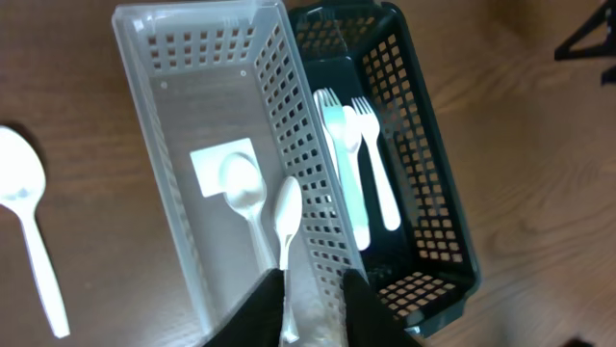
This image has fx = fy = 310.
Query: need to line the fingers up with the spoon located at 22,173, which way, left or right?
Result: left
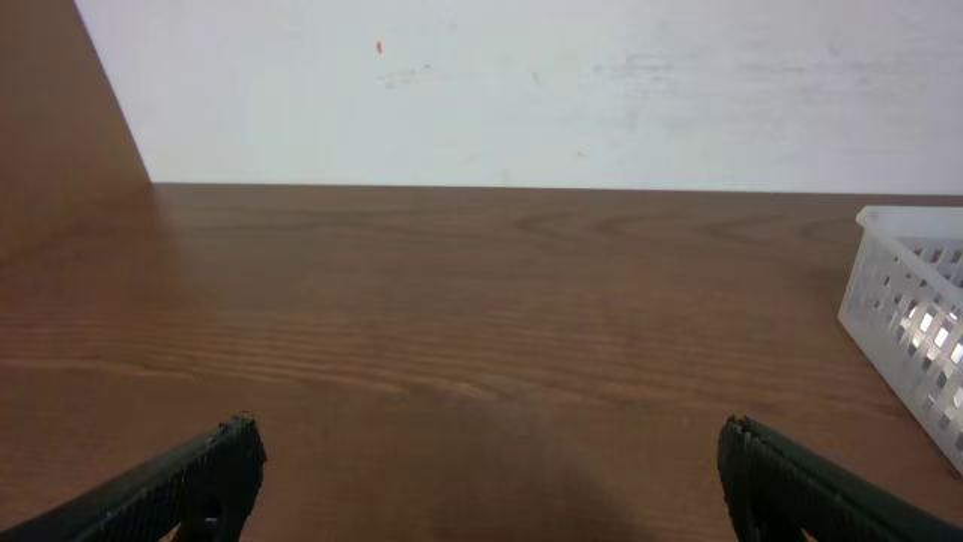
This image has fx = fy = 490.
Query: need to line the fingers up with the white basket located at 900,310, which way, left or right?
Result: right
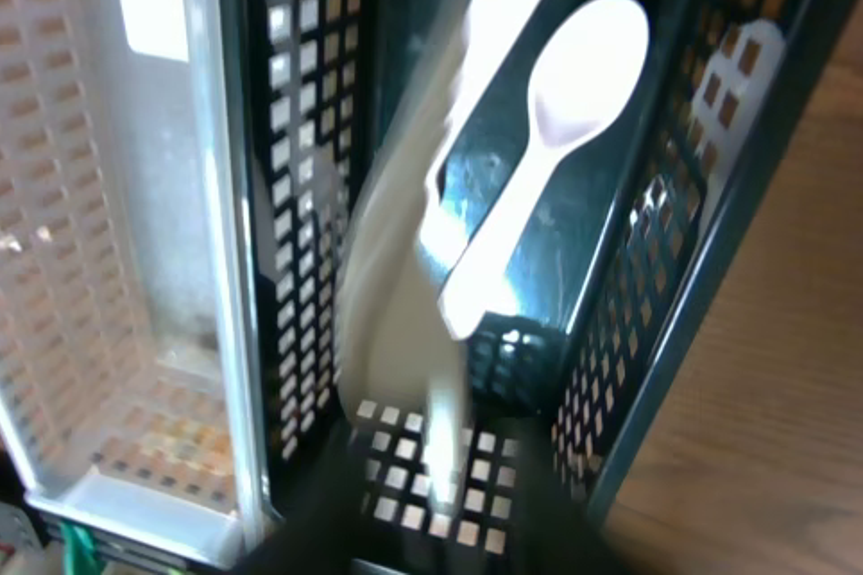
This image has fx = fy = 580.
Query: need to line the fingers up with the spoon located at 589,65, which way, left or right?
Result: right
